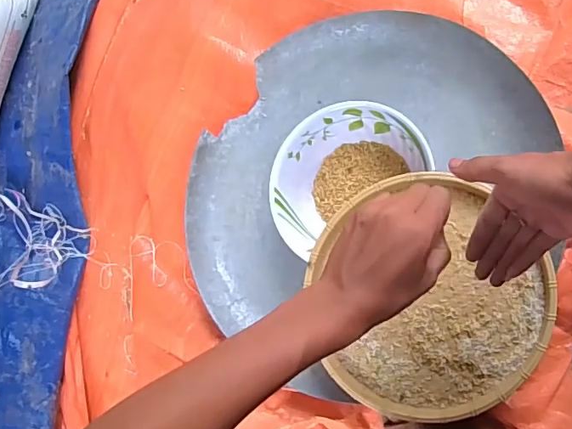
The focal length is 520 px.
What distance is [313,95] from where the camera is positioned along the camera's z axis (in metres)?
0.708

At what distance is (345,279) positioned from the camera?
381 mm

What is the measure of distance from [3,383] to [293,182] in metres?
0.614

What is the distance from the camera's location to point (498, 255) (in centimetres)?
41.5

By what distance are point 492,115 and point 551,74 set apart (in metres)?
0.094

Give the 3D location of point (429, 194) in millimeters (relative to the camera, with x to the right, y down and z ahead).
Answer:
(108, -15, 385)

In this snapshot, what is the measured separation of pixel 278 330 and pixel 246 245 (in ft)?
1.162

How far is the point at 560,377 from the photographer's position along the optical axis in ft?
1.795

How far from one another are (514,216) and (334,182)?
298 mm

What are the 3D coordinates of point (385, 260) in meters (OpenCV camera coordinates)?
(0.072, 0.034, 0.371)

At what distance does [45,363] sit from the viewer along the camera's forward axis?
2.639ft

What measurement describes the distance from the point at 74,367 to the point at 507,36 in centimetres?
85.2

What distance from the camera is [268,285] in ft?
2.284

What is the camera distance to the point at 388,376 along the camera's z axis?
0.559 m

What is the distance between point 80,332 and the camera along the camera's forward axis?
870mm

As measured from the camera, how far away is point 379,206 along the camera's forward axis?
383mm

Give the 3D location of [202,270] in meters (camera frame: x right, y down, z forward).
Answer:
(-0.114, 0.075, 0.703)
